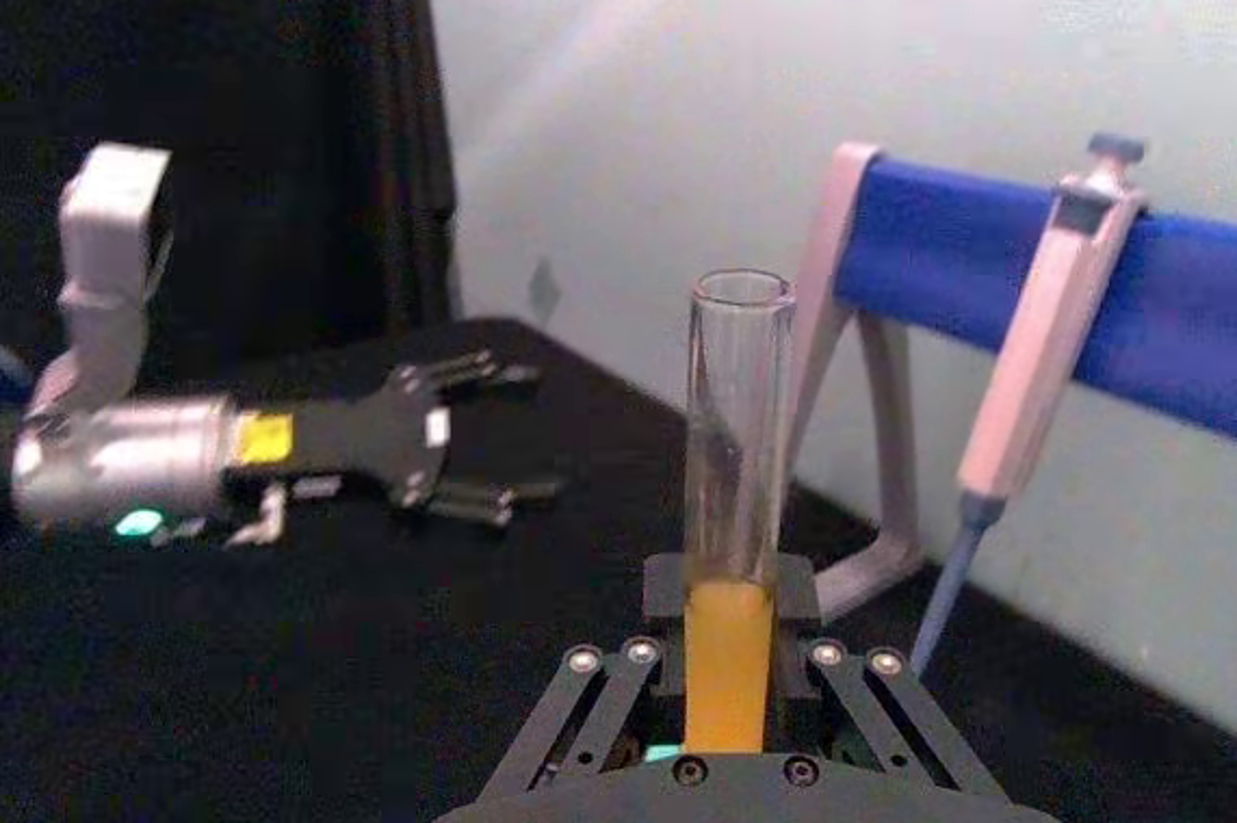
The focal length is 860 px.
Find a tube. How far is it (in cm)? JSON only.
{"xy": [744, 308], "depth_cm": 12.3}
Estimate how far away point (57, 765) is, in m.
0.39
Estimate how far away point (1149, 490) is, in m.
0.44
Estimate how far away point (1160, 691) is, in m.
0.45
